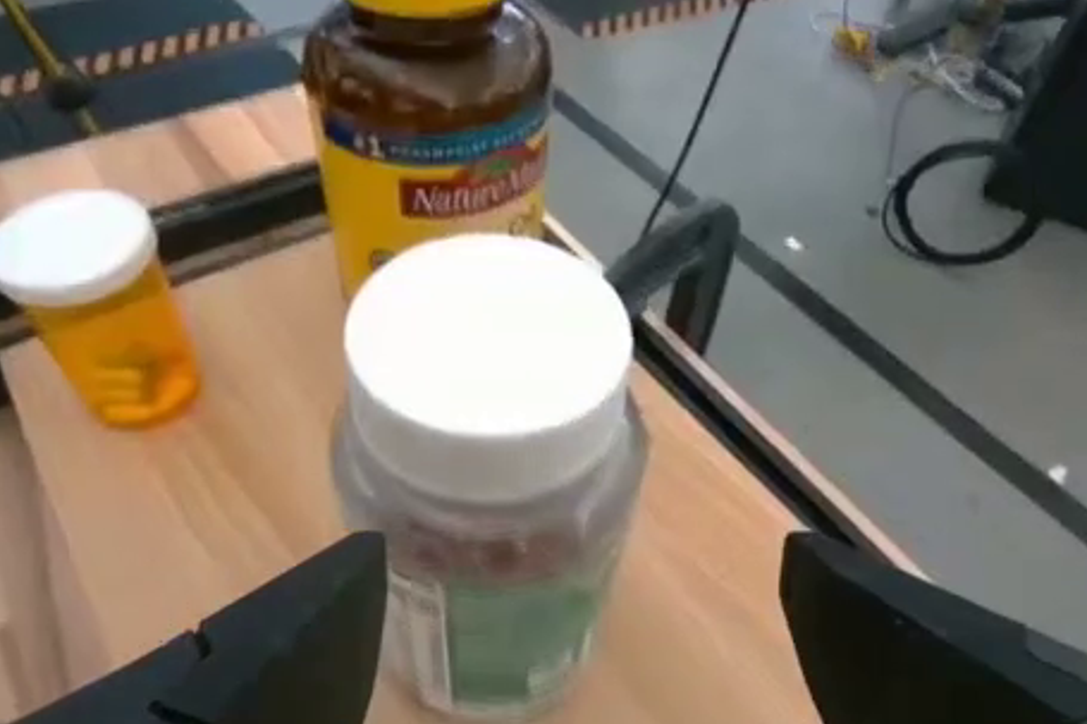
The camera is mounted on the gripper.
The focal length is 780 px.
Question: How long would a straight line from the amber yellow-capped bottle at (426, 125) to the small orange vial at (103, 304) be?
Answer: Just about 10.6 centimetres.

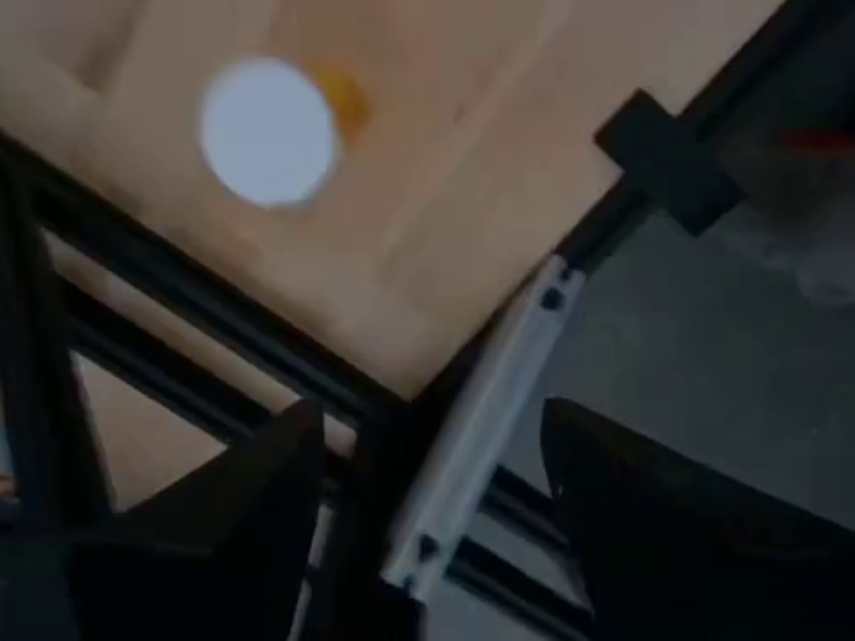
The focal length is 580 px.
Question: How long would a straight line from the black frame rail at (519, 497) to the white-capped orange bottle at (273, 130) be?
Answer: Just about 22.0 centimetres.

